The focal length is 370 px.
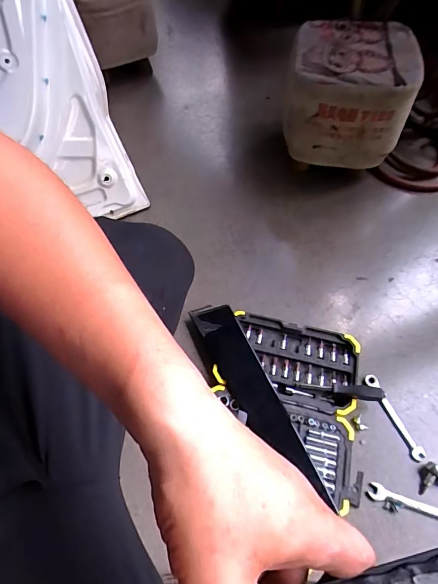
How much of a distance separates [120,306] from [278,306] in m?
0.63

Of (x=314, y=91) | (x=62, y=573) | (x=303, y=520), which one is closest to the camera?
(x=303, y=520)

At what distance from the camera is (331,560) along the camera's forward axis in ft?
0.60

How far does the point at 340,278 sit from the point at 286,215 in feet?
0.73

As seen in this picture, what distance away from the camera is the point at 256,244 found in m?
0.89

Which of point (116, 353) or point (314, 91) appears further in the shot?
point (314, 91)

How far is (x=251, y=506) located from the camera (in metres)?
0.17

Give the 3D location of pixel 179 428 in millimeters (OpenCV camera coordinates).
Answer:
(-19, 64, 173)

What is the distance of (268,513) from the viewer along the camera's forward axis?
6.71 inches

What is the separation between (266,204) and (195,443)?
2.777ft

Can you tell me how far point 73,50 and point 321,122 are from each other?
1.824ft

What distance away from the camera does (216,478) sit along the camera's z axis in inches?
6.56

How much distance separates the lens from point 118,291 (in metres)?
0.20

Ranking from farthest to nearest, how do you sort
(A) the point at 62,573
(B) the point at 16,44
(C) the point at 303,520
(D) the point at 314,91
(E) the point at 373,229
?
(E) the point at 373,229 > (D) the point at 314,91 > (B) the point at 16,44 > (A) the point at 62,573 > (C) the point at 303,520

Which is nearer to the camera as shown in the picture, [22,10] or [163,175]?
[22,10]

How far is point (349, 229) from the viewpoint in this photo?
90.9 centimetres

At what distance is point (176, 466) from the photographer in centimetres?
17.0

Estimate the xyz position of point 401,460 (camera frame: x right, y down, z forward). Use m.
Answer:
(0.307, 0.283, 0.622)

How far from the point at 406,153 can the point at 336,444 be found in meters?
0.80

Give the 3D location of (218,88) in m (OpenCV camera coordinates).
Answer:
(-0.001, -0.675, 1.227)

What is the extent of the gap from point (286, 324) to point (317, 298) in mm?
116

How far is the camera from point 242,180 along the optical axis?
40.22 inches
